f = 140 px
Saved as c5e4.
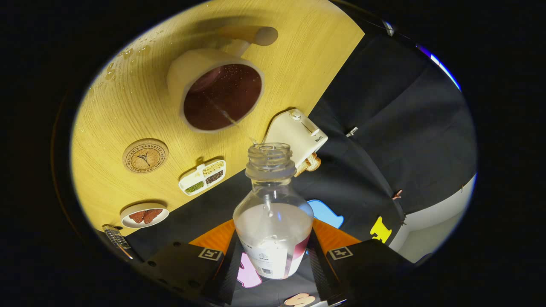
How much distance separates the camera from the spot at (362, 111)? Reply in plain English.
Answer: The spot at (362, 111) is at a depth of 0.744 m.
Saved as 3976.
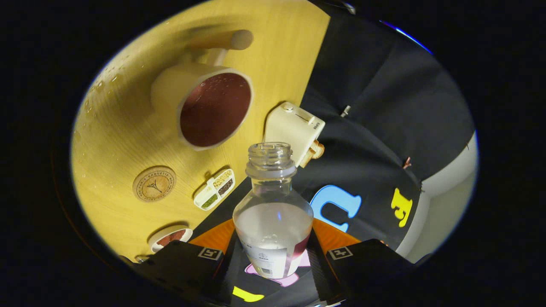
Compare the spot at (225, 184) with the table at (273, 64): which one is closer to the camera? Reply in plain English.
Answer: Of the table at (273, 64) and the spot at (225, 184), the one nearer the lens is the table at (273, 64).
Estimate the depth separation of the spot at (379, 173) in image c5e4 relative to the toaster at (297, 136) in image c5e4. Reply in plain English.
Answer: Subtracting the depth of the toaster at (297, 136) in image c5e4 from that of the spot at (379, 173) in image c5e4 gives 0.455 m.
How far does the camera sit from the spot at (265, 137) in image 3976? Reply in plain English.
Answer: Along the camera's viewing axis, the spot at (265, 137) in image 3976 is 0.475 m out.
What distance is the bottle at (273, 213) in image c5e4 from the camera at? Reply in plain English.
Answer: The distance from the camera to the bottle at (273, 213) in image c5e4 is 0.089 m.
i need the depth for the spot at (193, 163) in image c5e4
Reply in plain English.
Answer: The z-distance from the camera to the spot at (193, 163) in image c5e4 is 0.307 m.
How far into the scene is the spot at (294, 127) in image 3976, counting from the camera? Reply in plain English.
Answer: From where the picture was taken, the spot at (294, 127) in image 3976 is about 0.374 m away.
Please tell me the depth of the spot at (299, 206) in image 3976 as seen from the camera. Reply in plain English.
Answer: In camera coordinates, the spot at (299, 206) in image 3976 has a depth of 0.096 m.
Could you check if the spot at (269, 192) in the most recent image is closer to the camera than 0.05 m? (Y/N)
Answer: N.
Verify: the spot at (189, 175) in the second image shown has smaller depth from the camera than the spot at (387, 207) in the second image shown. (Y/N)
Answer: Y.
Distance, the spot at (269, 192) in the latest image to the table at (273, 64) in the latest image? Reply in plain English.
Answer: The real-world distance between the spot at (269, 192) in the latest image and the table at (273, 64) in the latest image is approximately 0.334 m.
